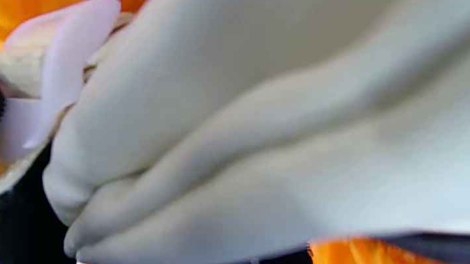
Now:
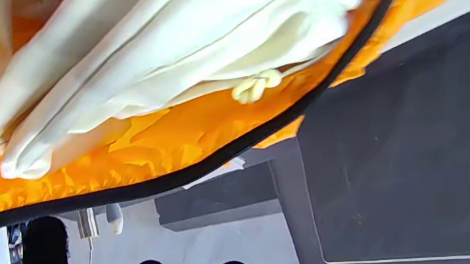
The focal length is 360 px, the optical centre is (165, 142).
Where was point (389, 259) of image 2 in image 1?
out of view
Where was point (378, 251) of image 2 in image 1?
out of view
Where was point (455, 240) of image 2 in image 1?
out of view
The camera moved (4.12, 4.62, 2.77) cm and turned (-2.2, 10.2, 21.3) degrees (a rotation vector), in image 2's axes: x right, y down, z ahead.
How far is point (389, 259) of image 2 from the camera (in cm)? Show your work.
Match in image 1: out of view, so can't triangulate
Depth by eye ≈ 43.6 cm
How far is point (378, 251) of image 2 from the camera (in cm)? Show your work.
Match in image 1: out of view, so can't triangulate
Depth by eye ≈ 44.6 cm
